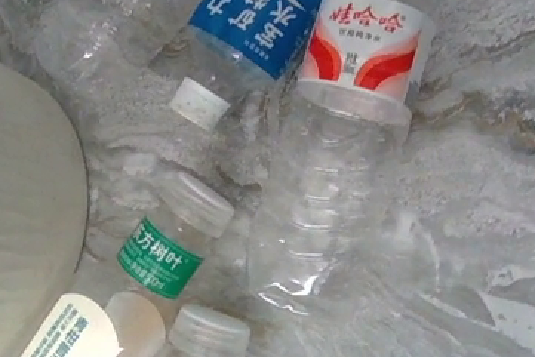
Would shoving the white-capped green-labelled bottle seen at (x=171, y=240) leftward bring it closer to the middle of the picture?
no
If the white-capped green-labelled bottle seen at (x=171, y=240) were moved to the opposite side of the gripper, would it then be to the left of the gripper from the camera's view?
no
